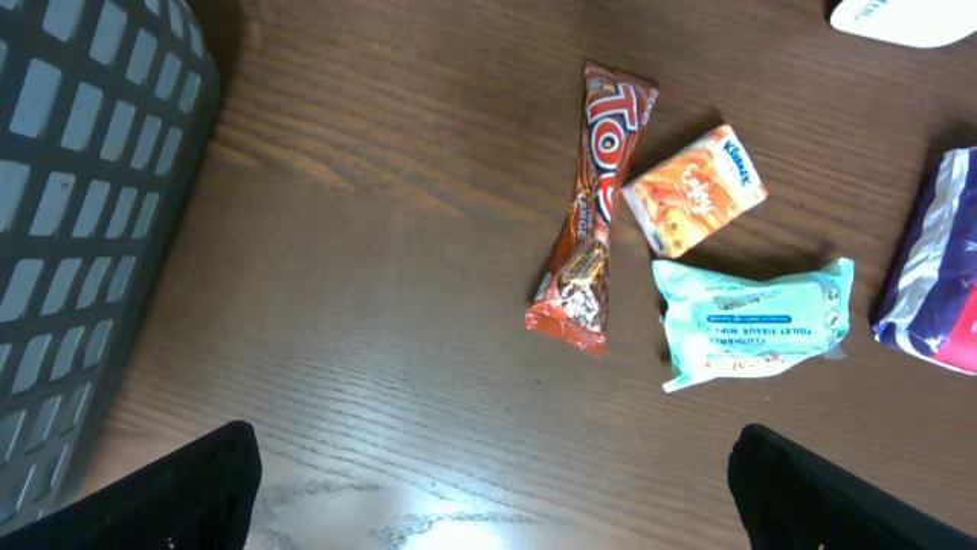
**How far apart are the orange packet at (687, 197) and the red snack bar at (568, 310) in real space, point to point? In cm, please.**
9.9 cm.

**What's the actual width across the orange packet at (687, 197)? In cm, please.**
5.1 cm.

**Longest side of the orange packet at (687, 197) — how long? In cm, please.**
7.6 cm.

